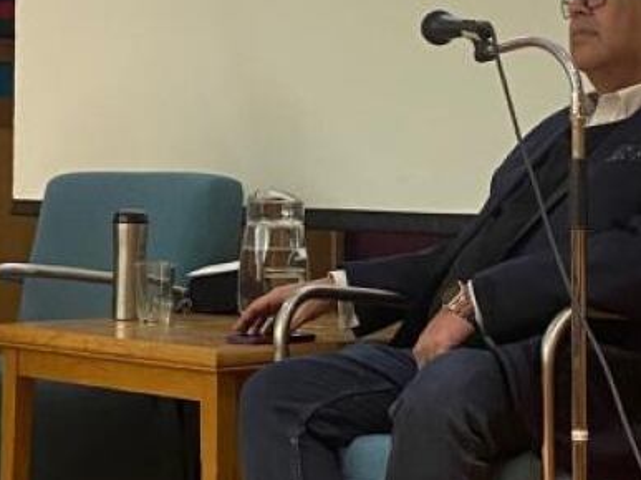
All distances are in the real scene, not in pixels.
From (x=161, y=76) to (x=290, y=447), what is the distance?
1.56 meters

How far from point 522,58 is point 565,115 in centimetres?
32

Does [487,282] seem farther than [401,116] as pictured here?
No

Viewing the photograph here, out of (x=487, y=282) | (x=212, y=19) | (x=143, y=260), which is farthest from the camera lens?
(x=212, y=19)

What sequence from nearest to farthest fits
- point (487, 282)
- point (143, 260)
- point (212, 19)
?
point (487, 282)
point (143, 260)
point (212, 19)

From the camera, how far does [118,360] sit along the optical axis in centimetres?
271

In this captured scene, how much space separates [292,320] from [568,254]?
467mm

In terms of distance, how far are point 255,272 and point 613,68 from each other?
0.81m

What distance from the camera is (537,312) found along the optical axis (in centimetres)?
235

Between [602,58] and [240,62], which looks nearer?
[602,58]

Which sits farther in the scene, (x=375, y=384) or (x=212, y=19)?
(x=212, y=19)

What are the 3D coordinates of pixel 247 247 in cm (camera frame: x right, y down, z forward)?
(-13, 1, 307)

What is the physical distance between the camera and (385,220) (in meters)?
3.27

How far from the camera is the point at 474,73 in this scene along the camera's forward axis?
3.13m

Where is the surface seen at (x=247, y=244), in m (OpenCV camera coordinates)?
(-0.13, 0.01, 3.07)

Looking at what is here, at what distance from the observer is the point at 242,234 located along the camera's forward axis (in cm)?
327

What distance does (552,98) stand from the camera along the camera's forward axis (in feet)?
9.80

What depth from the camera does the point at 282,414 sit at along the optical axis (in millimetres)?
2431

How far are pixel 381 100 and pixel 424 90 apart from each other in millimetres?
113

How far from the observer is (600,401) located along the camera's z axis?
2.28 m

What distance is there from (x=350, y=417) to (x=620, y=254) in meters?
0.48

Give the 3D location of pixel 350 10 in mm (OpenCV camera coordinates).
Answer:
(59, -458, 3352)

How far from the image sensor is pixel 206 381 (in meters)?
2.59
